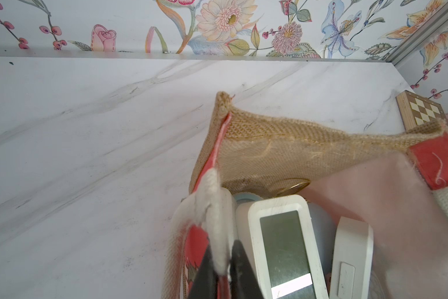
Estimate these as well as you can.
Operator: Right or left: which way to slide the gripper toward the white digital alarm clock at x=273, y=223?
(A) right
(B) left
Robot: A
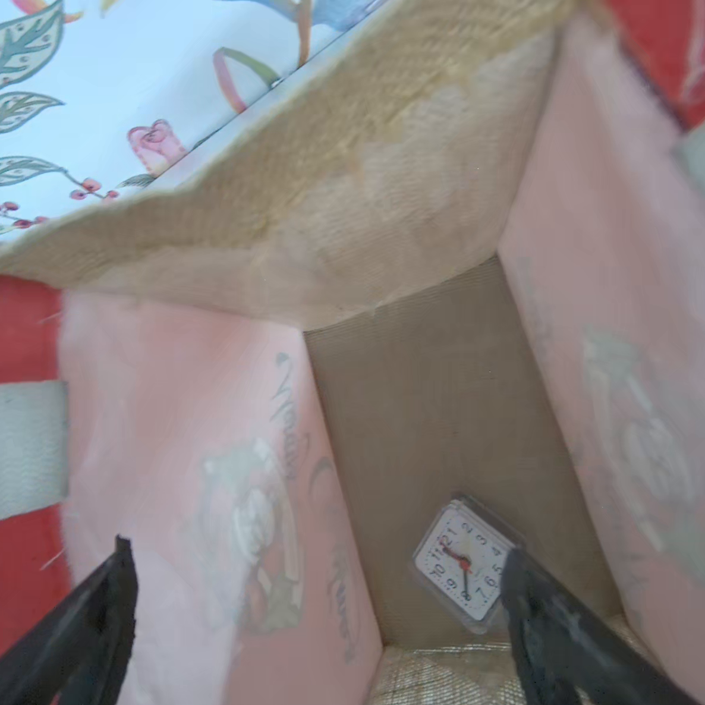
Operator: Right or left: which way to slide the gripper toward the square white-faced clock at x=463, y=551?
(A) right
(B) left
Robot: A
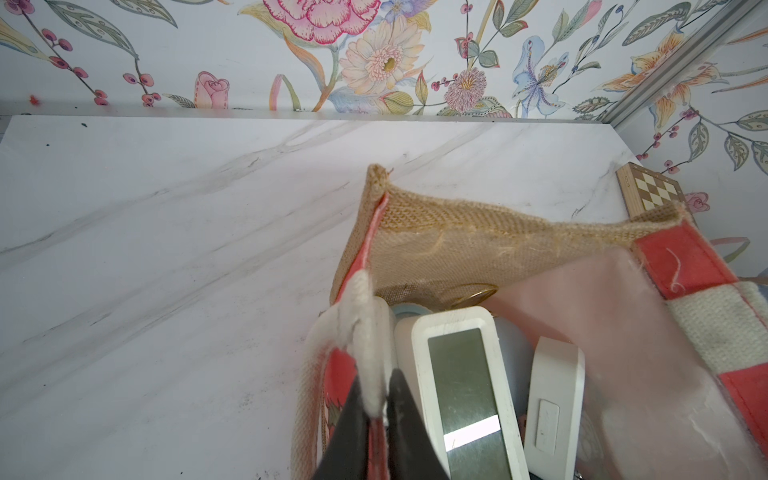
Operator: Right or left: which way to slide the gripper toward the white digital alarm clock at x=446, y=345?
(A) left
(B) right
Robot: B
